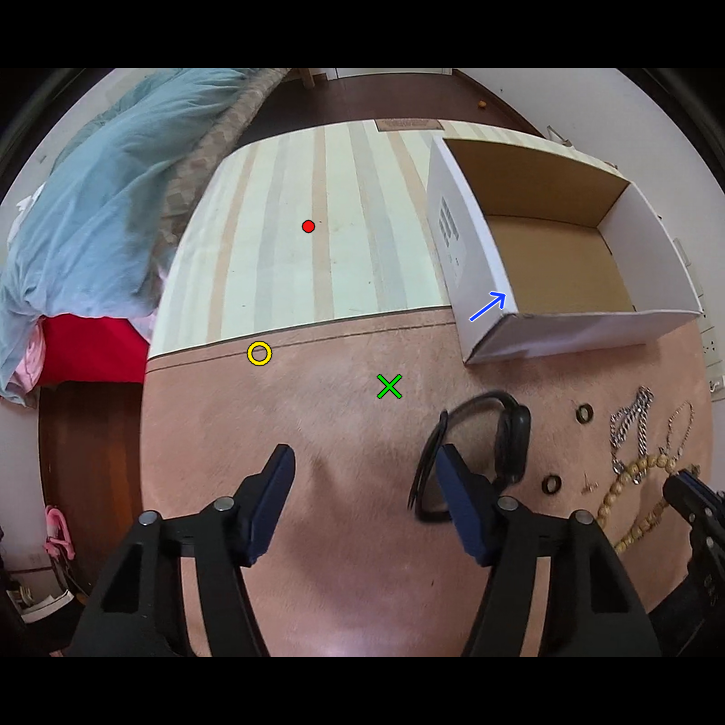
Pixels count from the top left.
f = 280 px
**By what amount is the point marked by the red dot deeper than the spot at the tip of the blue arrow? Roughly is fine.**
10 centimetres

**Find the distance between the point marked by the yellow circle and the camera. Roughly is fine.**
17 centimetres

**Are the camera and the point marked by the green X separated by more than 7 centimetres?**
yes

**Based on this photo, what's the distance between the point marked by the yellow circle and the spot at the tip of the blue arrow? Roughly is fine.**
14 centimetres

